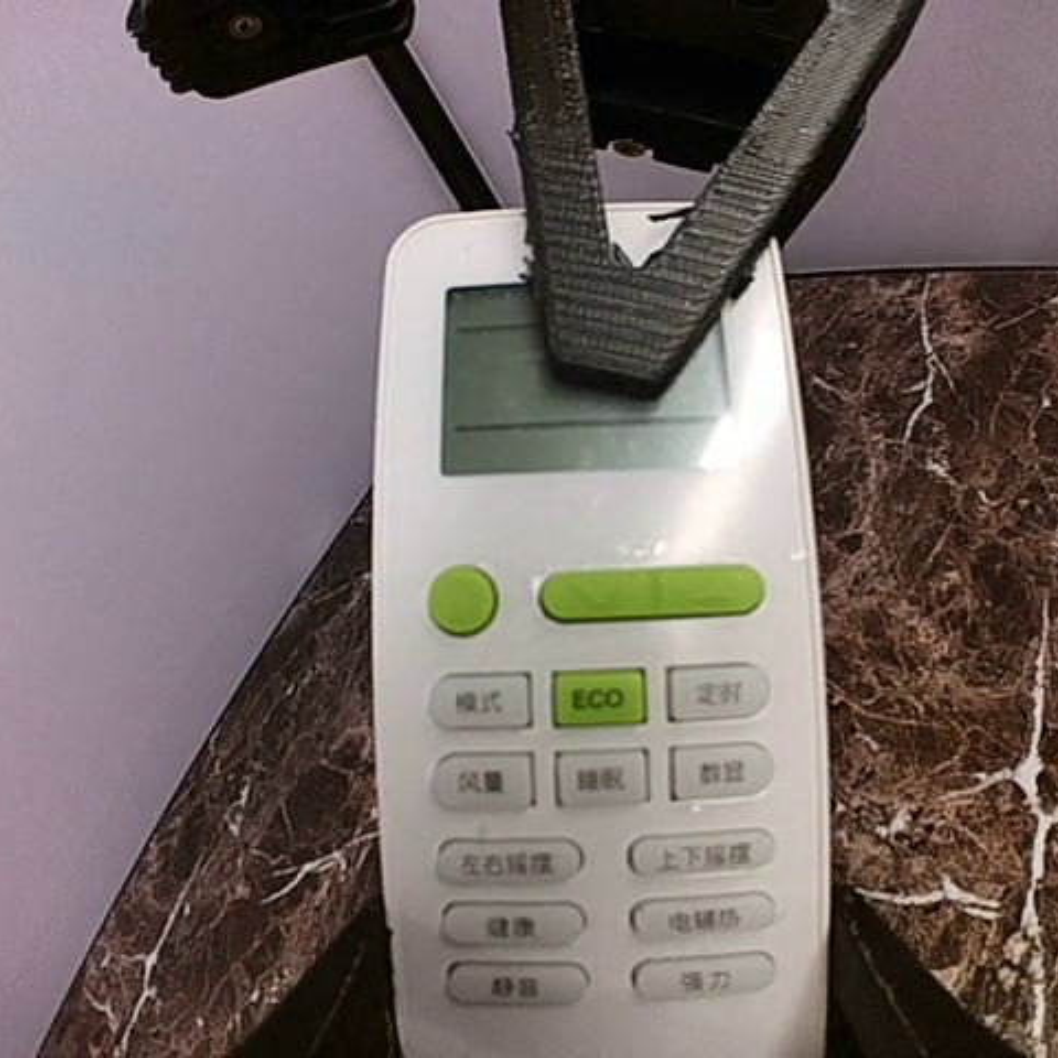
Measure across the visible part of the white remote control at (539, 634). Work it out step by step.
Physical size ≈ 5.2 cm
Endpoints: (375, 634), (821, 634)
Size in the image = 821 - 375 = 446 px
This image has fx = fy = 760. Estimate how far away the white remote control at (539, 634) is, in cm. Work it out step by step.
Depth = focal length · physical size / size in the image = 760 · 5.2 / 446 = 8.9 cm
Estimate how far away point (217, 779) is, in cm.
54.3
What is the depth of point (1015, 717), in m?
0.33
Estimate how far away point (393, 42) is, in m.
0.13
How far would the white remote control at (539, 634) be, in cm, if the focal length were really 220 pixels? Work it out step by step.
Depth = focal length · physical size / size in the image = 220 · 5.2 / 446 = 2.6 cm
